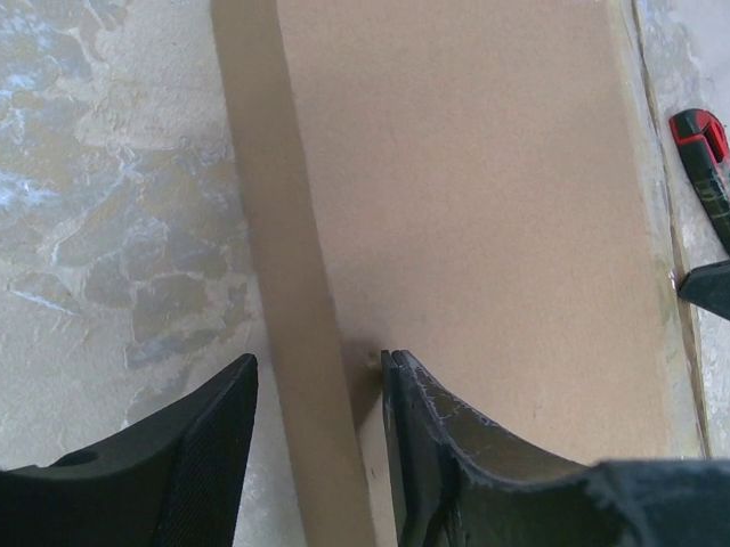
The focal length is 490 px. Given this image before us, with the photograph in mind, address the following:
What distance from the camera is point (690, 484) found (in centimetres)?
3.5

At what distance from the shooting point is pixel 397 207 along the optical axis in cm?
15.8

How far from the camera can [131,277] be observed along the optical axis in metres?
0.174

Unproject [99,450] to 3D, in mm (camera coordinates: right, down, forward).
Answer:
(-42, 28, 75)

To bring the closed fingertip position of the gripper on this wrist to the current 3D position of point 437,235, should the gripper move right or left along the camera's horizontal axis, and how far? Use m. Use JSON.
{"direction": "right", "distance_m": 0.036}

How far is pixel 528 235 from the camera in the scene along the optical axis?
187 mm

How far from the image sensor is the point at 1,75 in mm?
159

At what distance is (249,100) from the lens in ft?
0.576

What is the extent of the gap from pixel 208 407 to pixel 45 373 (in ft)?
0.323

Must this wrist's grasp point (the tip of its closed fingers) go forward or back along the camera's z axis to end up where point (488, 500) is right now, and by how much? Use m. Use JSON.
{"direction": "back", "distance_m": 0.097}

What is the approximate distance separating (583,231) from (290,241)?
0.122m

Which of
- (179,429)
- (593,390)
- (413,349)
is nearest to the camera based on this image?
(179,429)

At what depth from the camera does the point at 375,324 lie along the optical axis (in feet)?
0.496

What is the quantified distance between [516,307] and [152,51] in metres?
0.167

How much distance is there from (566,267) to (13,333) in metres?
0.200

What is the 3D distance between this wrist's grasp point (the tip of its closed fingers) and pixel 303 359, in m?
0.024

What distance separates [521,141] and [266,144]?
0.317 ft

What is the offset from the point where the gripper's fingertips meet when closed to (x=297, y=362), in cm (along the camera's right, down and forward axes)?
(-1.3, 0.7, 2.7)

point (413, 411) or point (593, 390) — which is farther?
point (593, 390)

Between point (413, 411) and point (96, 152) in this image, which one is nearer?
point (413, 411)

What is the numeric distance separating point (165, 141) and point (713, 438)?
1.353 ft

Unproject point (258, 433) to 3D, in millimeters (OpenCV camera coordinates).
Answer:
(-42, 64, 192)

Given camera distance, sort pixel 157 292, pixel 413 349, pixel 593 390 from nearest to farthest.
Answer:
pixel 413 349
pixel 157 292
pixel 593 390

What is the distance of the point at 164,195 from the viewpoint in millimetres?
182

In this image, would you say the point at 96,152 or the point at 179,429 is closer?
the point at 179,429

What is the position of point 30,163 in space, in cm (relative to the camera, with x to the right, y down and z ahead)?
(-11.3, -3.7, 16.1)

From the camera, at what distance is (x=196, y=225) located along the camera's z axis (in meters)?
0.187
